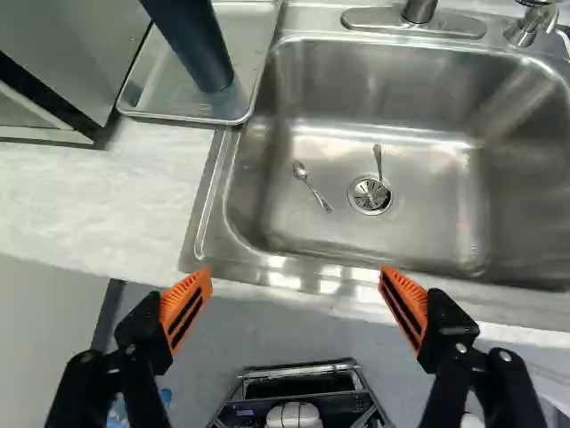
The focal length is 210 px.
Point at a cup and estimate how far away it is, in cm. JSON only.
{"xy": [199, 49], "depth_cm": 28.8}
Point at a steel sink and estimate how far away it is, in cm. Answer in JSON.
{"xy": [320, 226], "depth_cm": 39.1}
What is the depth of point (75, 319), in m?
0.969
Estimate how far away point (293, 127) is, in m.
0.528
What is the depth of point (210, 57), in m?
0.305
